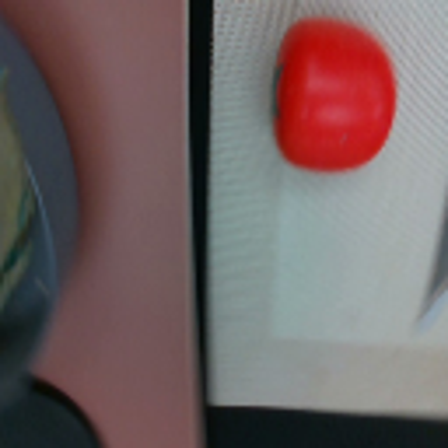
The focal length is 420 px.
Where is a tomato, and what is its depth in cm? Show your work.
Location: (334, 92)
Edges: (278, 94), (393, 94)
Span in pixels = 393 - 278 = 115 px
True span ≈ 5.2 cm
Distance = focal length * true span / span in pixels = 420 * 5.2 / 115 = 19.0 cm
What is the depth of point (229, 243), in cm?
24.6
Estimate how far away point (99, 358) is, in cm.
24.2
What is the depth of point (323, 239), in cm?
24.9
